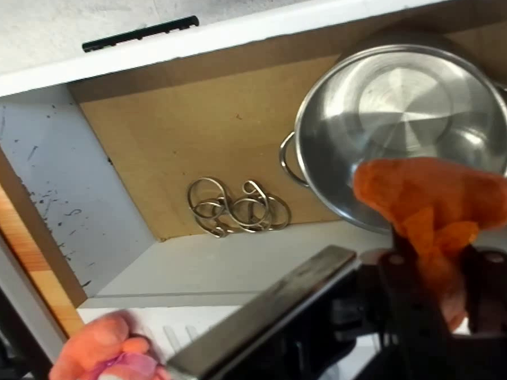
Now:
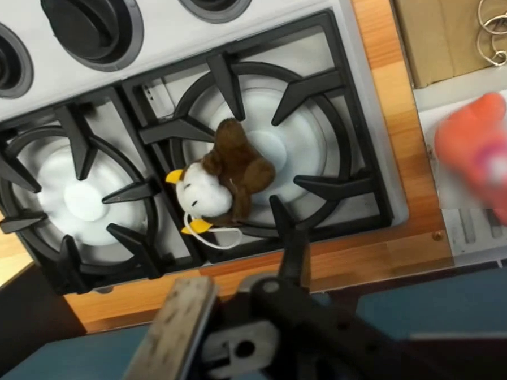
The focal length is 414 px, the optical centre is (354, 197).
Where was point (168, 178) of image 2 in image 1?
out of view
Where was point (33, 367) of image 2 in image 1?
out of view
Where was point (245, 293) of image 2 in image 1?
on the gripper
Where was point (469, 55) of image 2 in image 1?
[194, 222]
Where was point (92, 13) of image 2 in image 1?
out of view
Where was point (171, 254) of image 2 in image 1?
out of view
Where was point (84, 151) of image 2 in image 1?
out of view
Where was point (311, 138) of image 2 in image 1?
out of view
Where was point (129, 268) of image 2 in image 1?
out of view
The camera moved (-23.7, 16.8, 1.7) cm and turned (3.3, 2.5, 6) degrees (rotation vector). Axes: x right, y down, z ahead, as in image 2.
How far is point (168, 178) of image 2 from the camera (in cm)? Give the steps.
In image 1: out of view, so can't triangulate
Estimated depth ≈ 26.5 cm
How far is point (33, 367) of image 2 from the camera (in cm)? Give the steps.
In image 1: out of view, so can't triangulate
Estimated depth ≈ 28.9 cm
